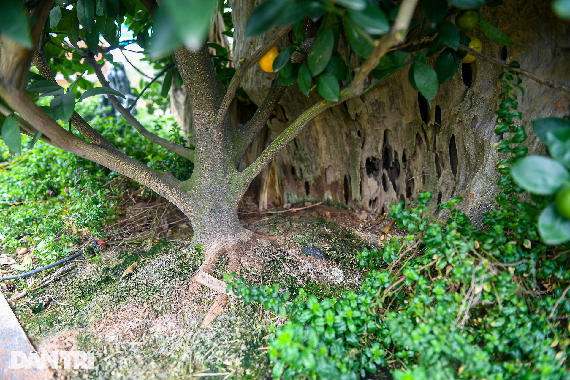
Which of the green leaf at pixel (320, 52) and the spot at pixel (479, 108) is at the greater distance from the camera? Answer in a sentence. The more distant is the spot at pixel (479, 108).
Estimate depth: the hole in driftwood at pixel (453, 155). In inches, please. Tell me briefly. Roughly 45.8 inches.
I'd like to know the distance between the spot at pixel (328, 132) and the tree root at pixel (231, 267). In inches, please. Answer in a sentence. It comes to 25.8 inches.
Find the difference in distance from the camera, the tree root at pixel (231, 267) versus the spot at pixel (185, 2). In inches, please. Answer in a sentence. The tree root at pixel (231, 267) sits 21.1 inches further back.
what is distance of the tree branch at pixel (268, 104) to the camera
In inches, please. Tell me briefly. 45.0 inches from the camera.
Determine whether the spot at pixel (472, 160) is positioned at a distance of less than 60 inches from the camera. Yes.
